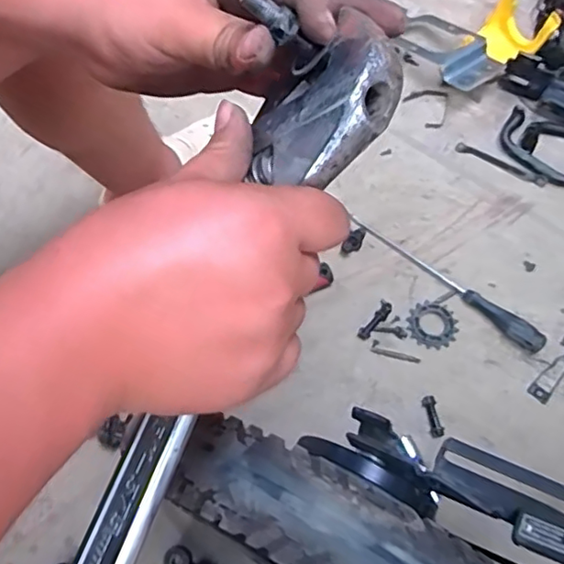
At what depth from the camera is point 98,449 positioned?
72.1 centimetres

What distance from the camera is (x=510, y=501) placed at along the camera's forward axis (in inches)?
19.06

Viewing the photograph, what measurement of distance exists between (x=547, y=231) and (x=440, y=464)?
0.491m

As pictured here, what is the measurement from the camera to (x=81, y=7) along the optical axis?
27.9 centimetres

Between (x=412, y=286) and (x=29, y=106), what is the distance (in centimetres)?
52.8

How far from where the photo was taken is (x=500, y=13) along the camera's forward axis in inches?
38.70

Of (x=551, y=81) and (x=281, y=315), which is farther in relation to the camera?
(x=551, y=81)

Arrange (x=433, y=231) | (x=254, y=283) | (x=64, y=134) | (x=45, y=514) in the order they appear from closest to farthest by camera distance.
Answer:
(x=254, y=283)
(x=64, y=134)
(x=45, y=514)
(x=433, y=231)

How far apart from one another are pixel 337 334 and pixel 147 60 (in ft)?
1.834

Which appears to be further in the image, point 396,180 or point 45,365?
point 396,180

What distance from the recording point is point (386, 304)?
809 mm

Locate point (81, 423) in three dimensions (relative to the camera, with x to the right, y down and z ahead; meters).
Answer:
(-0.067, 0.047, 0.199)

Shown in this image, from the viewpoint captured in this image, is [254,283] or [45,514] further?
[45,514]

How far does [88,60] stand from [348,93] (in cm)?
15.2

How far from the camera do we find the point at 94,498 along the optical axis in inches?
27.59

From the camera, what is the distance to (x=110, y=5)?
0.271 m

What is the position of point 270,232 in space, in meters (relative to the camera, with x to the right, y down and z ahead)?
(-0.004, -0.018, 0.210)

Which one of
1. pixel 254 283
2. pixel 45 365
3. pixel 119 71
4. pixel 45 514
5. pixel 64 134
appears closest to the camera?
pixel 45 365

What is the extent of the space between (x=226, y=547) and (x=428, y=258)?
45.7 cm

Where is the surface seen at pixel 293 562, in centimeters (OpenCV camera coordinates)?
(0.6, 15.7, 34.3)

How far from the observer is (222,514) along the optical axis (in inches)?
14.14

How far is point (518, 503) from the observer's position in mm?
480

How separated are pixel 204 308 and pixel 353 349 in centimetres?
59.9
